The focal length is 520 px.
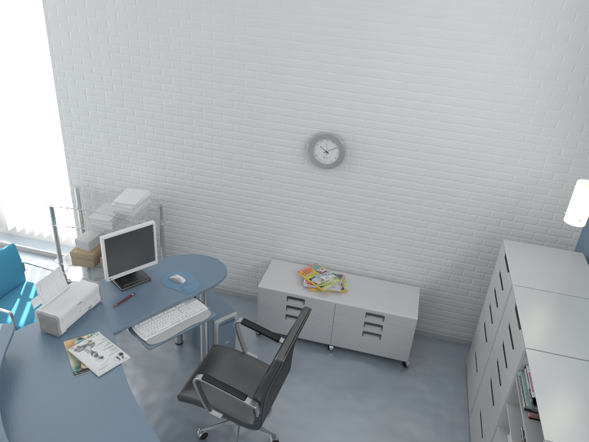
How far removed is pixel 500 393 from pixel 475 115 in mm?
1792

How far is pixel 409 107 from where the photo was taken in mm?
3632

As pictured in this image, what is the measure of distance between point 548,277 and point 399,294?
1168mm

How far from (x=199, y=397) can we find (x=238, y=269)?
5.69 ft

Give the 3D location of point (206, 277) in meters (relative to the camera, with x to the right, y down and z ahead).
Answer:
(-0.62, 0.39, 3.65)

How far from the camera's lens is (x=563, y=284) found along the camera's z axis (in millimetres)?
3174

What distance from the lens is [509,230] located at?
3.86 metres

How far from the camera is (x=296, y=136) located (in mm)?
3933

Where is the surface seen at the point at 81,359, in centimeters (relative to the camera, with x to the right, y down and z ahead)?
(-117, 76, 288)

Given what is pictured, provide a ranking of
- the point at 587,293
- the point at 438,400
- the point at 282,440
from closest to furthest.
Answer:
the point at 587,293, the point at 282,440, the point at 438,400

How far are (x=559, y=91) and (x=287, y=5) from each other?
1.87 m

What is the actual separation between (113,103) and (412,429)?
3.32m

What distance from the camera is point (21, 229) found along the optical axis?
5.17 meters

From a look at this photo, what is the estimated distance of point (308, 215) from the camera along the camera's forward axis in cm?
421

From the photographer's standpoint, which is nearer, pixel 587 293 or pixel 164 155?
pixel 587 293

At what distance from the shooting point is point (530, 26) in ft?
10.6

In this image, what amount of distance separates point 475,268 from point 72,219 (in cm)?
331

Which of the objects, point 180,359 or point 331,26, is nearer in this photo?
point 331,26

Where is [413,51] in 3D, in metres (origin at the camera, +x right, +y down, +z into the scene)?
(0.79, -1.12, 3.46)

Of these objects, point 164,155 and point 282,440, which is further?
point 164,155

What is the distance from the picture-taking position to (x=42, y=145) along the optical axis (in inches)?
184

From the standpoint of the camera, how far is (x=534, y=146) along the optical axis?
354cm

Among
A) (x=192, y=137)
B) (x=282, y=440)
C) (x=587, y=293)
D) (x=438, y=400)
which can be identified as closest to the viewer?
(x=587, y=293)
